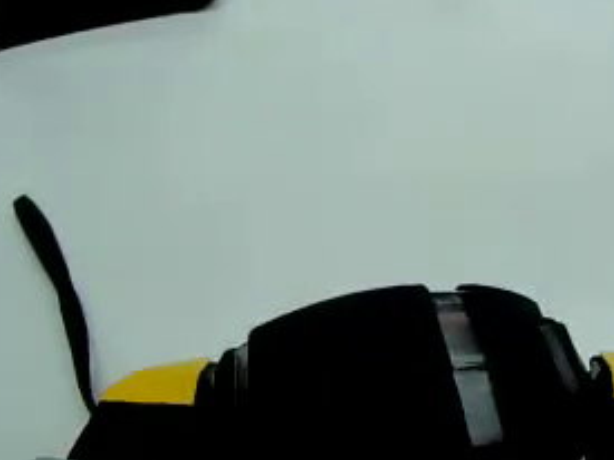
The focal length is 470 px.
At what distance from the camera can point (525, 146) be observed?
241mm

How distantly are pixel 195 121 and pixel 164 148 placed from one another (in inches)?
1.06

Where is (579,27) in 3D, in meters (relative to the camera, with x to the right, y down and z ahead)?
(0.239, -0.177, 0.340)

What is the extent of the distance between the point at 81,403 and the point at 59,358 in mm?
24

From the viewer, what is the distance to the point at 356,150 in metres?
0.249

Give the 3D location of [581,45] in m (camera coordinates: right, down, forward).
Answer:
(0.222, -0.148, 0.317)

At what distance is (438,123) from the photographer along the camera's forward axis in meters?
0.258

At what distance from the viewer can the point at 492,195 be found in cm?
22.1

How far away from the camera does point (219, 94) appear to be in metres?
0.291

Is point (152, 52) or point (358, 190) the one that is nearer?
point (358, 190)

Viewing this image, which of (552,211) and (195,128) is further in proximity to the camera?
(195,128)

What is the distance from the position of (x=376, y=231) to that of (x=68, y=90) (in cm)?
25.2

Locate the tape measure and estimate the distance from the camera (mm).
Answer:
(387, 441), 73 mm

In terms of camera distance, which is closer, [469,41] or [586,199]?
[586,199]

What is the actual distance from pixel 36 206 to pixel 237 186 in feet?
0.397

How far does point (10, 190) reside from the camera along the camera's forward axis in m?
0.247

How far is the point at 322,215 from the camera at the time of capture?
0.730ft

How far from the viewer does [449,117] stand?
0.860ft
